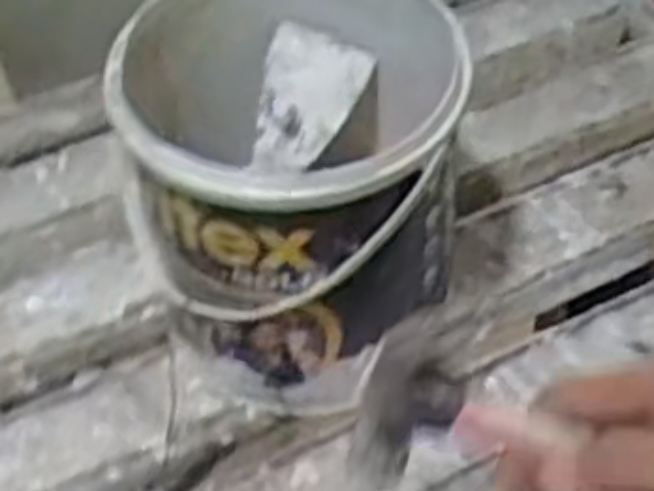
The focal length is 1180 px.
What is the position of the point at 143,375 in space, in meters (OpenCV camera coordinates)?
(-0.110, 0.078, 0.720)

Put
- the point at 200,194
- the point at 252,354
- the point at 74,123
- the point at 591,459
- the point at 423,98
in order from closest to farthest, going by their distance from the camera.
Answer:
the point at 591,459 < the point at 200,194 < the point at 252,354 < the point at 423,98 < the point at 74,123

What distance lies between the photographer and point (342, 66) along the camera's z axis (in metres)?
0.70

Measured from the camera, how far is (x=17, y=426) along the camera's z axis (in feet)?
2.26

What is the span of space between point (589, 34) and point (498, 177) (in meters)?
0.17

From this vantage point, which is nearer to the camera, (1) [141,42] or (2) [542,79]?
(1) [141,42]

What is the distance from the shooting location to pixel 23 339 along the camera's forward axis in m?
0.74

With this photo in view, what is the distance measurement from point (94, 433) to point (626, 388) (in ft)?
1.19

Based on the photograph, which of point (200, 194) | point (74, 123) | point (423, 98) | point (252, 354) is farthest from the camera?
point (74, 123)

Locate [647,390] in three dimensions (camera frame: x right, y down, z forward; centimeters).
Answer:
(11.4, 5.1, 41.7)

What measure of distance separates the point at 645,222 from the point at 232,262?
1.025ft

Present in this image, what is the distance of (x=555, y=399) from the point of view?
0.45 metres

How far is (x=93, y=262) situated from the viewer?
79.2cm

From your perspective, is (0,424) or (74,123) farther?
(74,123)

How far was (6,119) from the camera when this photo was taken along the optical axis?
864 millimetres

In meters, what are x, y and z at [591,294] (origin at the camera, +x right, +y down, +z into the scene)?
(0.171, 0.032, 0.762)

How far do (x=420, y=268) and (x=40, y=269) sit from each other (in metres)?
0.27

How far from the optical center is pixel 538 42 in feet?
2.96

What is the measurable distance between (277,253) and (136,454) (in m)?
0.17

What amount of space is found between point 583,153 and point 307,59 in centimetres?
24.7

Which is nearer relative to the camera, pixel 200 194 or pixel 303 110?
pixel 200 194

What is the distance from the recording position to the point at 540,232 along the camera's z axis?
2.533 ft

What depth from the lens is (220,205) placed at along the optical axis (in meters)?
0.56
